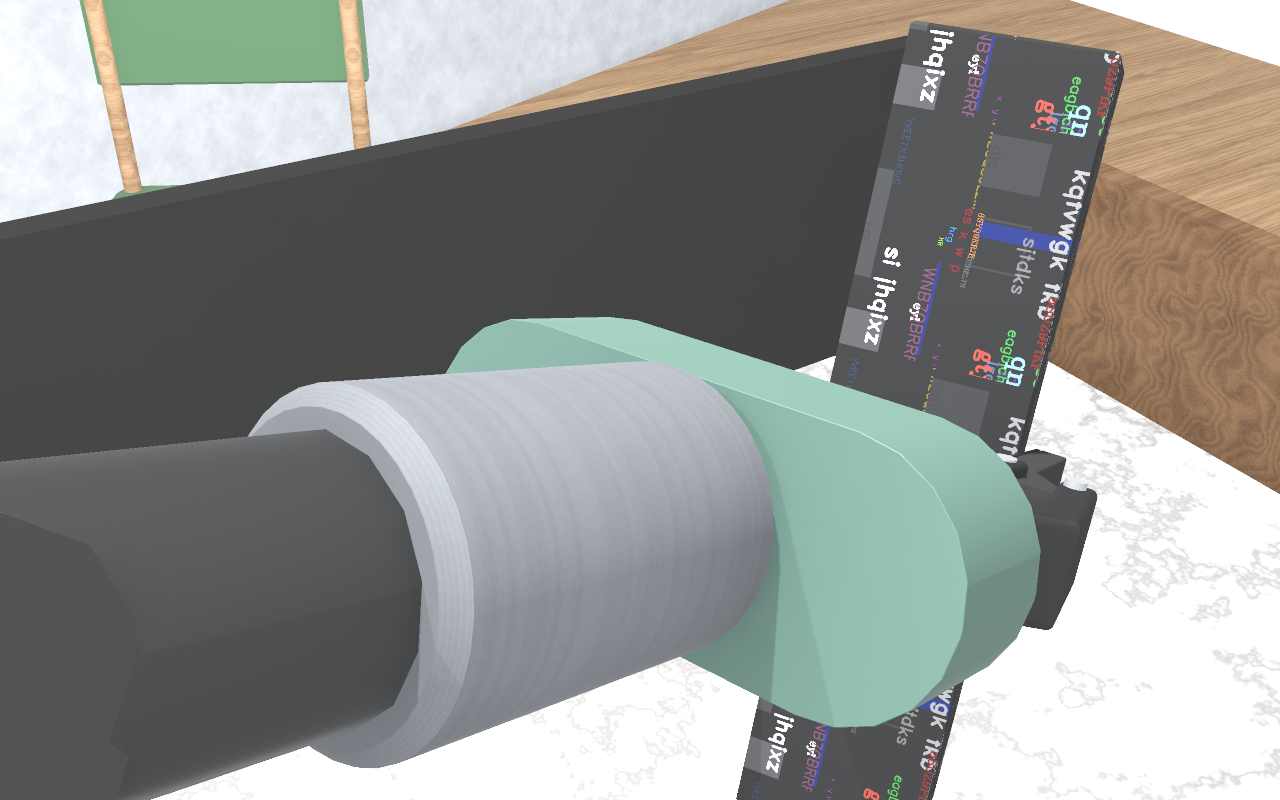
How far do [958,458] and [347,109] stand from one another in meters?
3.264

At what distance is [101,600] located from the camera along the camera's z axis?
0.389 ft

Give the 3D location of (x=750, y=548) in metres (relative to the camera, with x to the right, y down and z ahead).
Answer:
(0.018, 0.024, 0.203)

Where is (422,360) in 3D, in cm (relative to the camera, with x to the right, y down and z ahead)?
(-13.6, -2.5, 79.5)

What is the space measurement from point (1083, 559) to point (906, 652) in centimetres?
57.9

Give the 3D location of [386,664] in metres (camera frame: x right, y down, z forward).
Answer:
(-0.030, 0.032, 0.153)

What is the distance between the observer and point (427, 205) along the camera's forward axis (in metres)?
0.744

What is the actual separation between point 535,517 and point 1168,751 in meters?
0.546

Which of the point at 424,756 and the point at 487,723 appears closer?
the point at 487,723

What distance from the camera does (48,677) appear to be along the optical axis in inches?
4.51

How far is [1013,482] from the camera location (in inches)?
8.42

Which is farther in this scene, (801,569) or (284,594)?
(801,569)

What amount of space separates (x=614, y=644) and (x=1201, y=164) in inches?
146.71

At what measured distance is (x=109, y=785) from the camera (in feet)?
0.414

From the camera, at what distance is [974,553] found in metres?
0.194

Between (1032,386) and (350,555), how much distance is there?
0.588 feet

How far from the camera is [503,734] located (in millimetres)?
612

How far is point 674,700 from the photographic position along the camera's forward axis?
633mm

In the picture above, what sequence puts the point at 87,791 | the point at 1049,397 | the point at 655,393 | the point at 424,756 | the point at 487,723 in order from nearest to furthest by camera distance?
1. the point at 87,791
2. the point at 487,723
3. the point at 655,393
4. the point at 424,756
5. the point at 1049,397

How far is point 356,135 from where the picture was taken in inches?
81.80

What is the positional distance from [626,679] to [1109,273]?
44.3cm

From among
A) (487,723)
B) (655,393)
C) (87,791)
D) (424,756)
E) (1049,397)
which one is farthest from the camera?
(1049,397)

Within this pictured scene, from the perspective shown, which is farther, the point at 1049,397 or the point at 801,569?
the point at 1049,397
